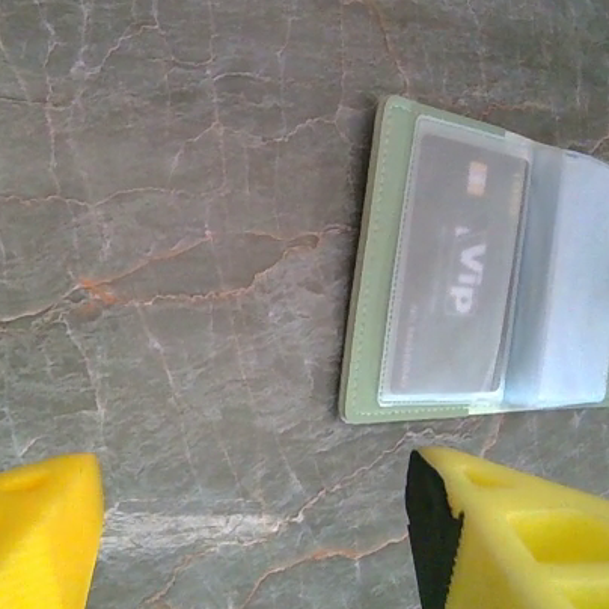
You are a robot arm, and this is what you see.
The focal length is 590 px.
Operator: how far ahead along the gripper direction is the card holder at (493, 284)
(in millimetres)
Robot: 118 millimetres.
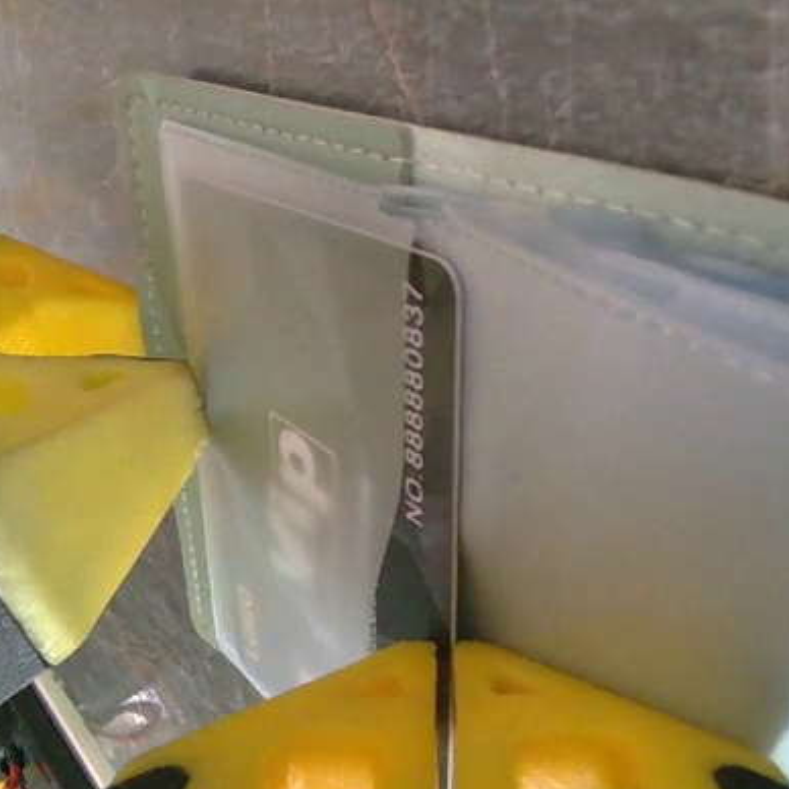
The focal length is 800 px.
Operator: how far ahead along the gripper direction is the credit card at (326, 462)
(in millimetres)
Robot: 26 millimetres.
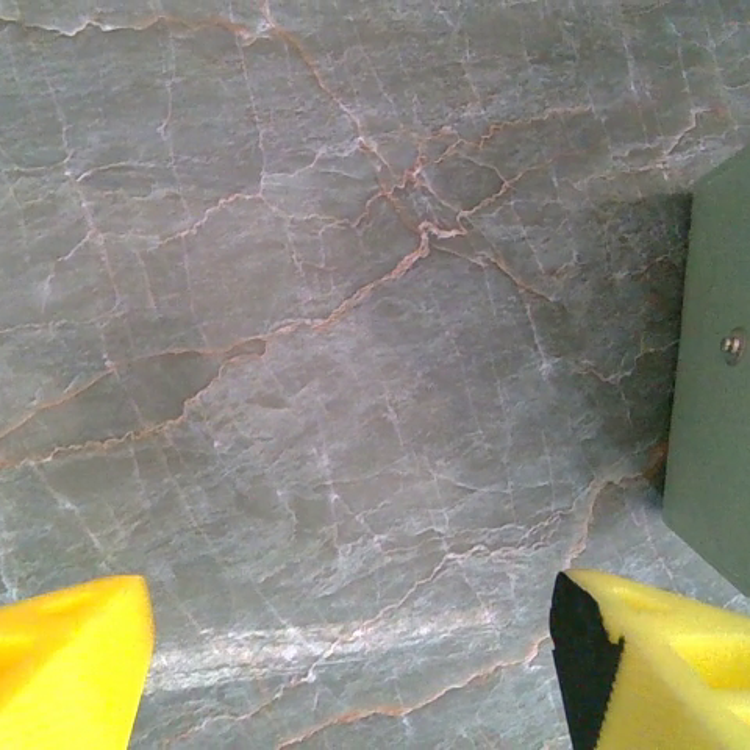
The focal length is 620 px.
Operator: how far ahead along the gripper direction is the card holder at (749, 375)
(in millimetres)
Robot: 55 millimetres.
